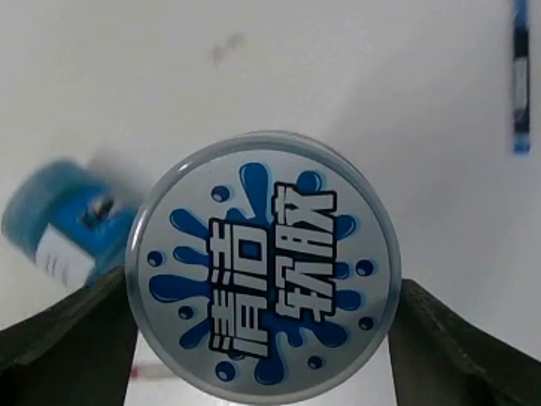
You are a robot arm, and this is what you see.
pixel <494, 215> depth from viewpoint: 36.0 centimeters
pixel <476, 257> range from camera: 35.9 centimeters
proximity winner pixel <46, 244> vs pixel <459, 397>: pixel <459, 397>
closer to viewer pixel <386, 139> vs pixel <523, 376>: pixel <523, 376>
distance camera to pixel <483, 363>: 8.7 centimeters
